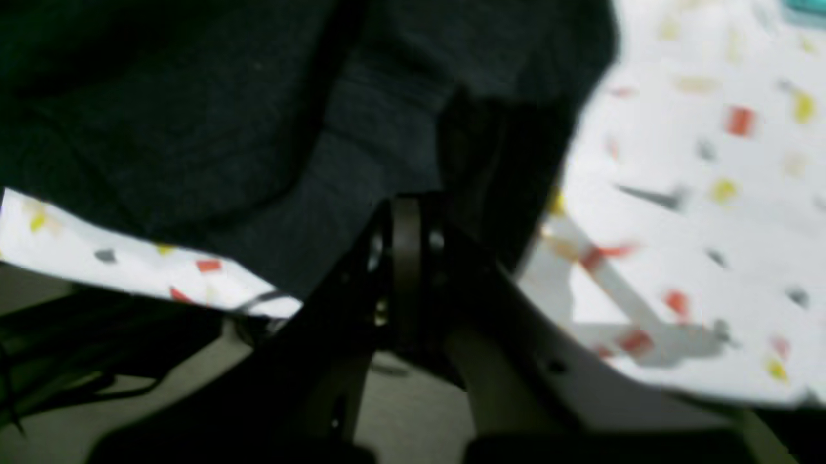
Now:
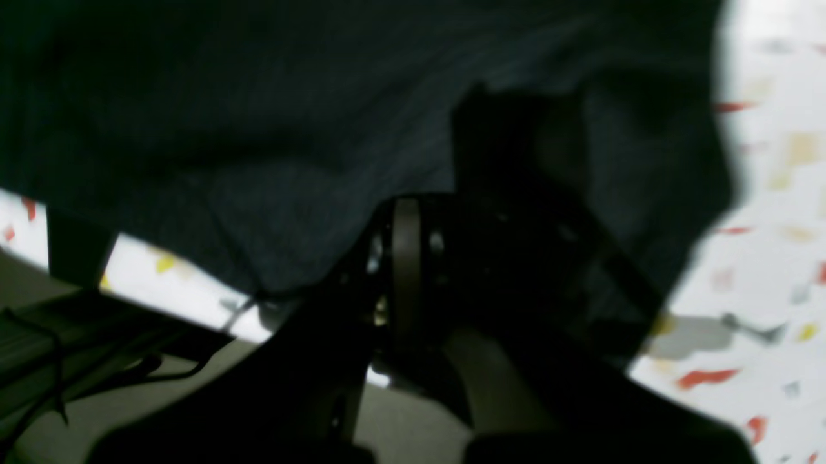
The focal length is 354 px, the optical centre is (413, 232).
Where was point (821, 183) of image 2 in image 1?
[717, 26]
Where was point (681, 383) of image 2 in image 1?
[603, 257]
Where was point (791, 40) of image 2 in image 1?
out of view
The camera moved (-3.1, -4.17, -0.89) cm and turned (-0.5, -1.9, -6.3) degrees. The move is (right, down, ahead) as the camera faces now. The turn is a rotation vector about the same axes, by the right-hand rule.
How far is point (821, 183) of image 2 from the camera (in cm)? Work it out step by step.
Match in image 1: (717, 26)
Lens distortion: too large to triangulate
Depth ≈ 12.3 cm
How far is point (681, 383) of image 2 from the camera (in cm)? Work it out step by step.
Match in image 1: (603, 257)
Lens distortion: small
Corrected for the turn = (603, 257) rotated by (0.5, 1.9, 6.3) degrees = (614, 276)
Disparity in y = 276 − 383 = -107 px
Pixels from centre = 276 − 232 = 44 px
Depth = (focal length × move down − pixels from centre × move ahead) ÷ disparity = (354 × (-4.17) − 44 × (-0.89)) ÷ (-107) = (-1476.18 − (-39.16)) ÷ (-107) = -1437.02 ÷ (-107) = 13.4 cm
